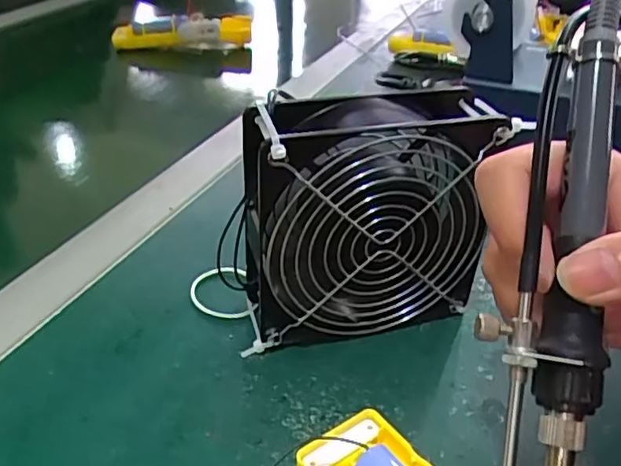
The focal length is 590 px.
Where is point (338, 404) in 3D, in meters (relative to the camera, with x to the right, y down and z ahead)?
(0.014, 0.083, 0.283)

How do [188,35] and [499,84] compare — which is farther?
[188,35]

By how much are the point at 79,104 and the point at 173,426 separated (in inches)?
47.45

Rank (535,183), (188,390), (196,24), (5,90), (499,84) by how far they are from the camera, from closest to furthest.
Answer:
(535,183)
(188,390)
(499,84)
(196,24)
(5,90)

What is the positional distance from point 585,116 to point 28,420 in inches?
10.32

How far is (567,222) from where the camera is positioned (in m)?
0.18

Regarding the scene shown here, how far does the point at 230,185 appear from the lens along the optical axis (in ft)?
1.41

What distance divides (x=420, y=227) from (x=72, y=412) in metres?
0.18

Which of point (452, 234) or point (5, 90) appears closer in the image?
point (452, 234)

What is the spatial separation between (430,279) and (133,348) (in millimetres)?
160

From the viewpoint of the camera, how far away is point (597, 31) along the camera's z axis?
0.20m

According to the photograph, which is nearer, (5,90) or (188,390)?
(188,390)

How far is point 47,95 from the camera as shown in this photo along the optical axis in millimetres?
1292

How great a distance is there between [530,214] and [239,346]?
176mm

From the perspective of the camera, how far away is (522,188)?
0.609 feet

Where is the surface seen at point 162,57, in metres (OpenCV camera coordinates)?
(-0.178, -0.211, 0.705)

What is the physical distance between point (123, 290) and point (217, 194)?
0.11 meters

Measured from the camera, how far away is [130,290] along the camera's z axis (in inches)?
13.40

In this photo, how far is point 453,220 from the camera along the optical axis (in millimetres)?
289

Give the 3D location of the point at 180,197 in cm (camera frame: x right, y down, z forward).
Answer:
(-9.4, -2.6, 42.2)

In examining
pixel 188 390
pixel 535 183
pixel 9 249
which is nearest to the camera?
pixel 535 183

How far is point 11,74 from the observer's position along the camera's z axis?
1252 mm

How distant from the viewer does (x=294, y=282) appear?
282 mm
